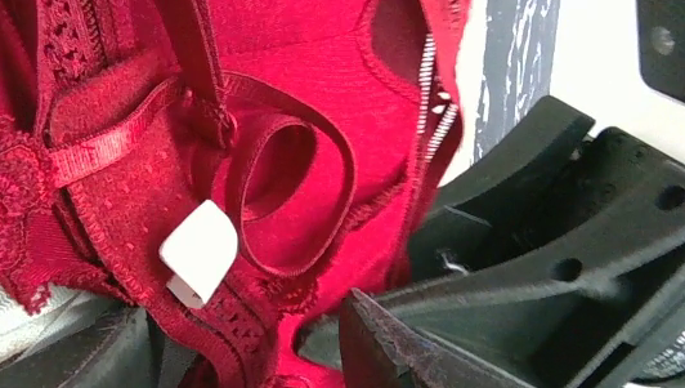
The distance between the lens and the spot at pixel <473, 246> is 8.5in.
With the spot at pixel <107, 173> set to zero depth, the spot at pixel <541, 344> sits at 3.4in.
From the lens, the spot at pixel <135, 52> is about 4.1in away.
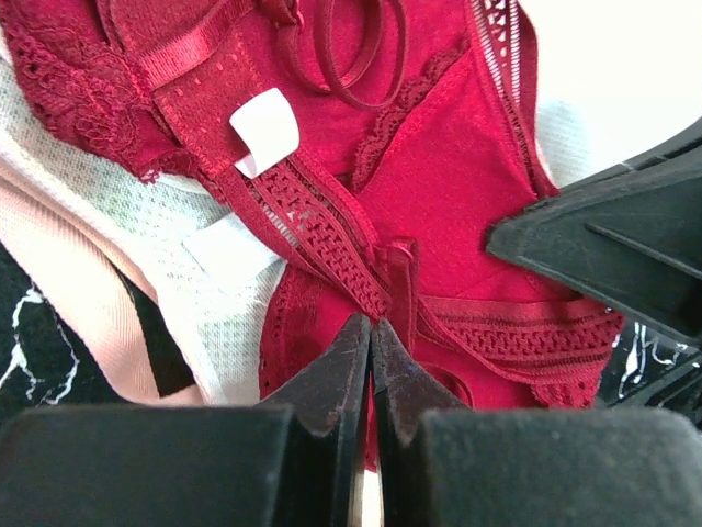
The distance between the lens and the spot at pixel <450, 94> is 6.2in.
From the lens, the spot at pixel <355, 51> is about 5.8in away.
